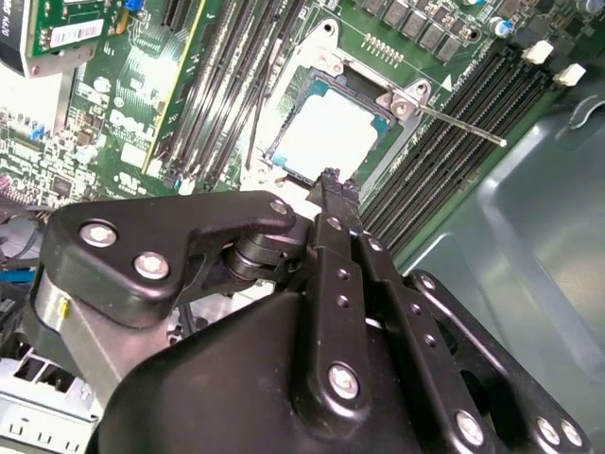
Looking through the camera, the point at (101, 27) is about 16 cm away.
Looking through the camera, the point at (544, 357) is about 14 cm away.
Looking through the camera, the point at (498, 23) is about 17 cm away.
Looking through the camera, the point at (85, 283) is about 7 cm away.
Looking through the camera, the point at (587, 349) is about 13 cm away.
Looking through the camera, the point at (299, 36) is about 18 cm away.
